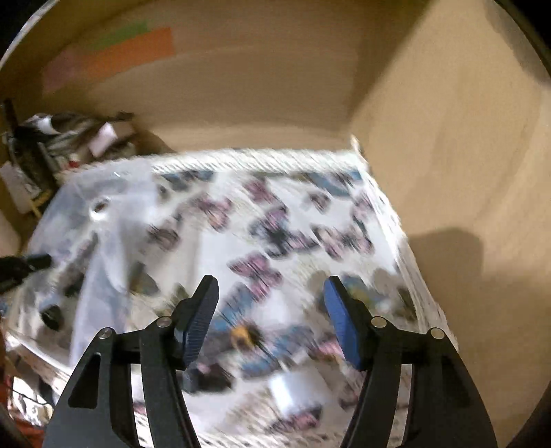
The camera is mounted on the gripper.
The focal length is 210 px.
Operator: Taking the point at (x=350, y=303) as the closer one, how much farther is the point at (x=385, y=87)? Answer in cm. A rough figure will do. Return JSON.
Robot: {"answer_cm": 12}
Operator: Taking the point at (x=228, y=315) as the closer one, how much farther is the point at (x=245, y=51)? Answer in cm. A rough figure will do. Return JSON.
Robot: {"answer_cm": 7}
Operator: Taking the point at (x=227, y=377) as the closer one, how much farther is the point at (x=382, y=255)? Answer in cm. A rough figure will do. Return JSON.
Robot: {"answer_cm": 8}
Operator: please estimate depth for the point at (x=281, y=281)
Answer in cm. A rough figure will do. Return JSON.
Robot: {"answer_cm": 21}
